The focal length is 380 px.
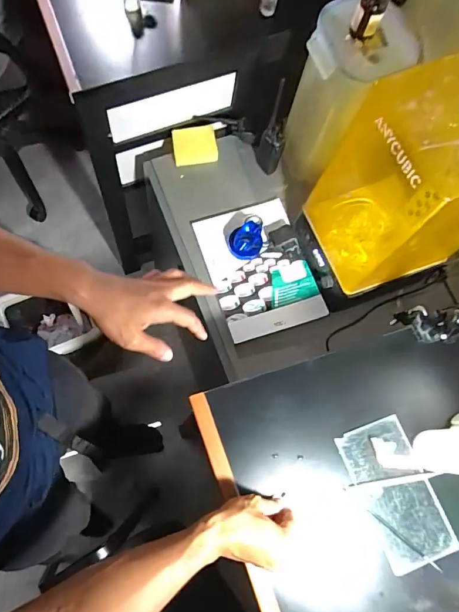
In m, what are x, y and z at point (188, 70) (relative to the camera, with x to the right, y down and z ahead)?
(-0.098, -0.449, 0.827)

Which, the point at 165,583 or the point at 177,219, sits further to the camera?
the point at 177,219

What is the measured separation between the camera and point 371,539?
528mm

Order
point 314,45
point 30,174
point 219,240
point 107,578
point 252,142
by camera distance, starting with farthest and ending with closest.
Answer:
point 30,174
point 252,142
point 219,240
point 314,45
point 107,578

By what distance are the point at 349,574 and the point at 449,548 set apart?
0.463ft

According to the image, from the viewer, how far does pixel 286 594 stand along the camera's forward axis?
0.499 meters

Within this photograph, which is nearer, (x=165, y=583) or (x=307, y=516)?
(x=165, y=583)

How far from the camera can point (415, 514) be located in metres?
0.552

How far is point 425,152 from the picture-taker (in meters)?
0.562

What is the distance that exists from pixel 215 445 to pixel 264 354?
29.5cm

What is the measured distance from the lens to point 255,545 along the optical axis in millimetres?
427

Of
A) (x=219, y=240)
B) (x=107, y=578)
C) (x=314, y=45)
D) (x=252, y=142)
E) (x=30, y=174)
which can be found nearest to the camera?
(x=107, y=578)

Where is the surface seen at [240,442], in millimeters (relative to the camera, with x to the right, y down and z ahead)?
(12, 213, 555)

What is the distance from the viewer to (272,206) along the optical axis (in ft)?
3.012

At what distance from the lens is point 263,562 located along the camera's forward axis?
428mm

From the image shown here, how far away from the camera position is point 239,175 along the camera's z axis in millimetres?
933

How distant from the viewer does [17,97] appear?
1114 millimetres

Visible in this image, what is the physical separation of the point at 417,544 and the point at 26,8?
4.321ft

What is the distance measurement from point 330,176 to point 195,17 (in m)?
0.435

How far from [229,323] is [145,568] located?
52.6 centimetres

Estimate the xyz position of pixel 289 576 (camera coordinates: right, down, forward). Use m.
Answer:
(0.081, 0.390, 0.504)

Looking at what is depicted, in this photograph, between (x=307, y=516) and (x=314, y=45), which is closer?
(x=307, y=516)

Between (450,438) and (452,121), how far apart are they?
0.421m
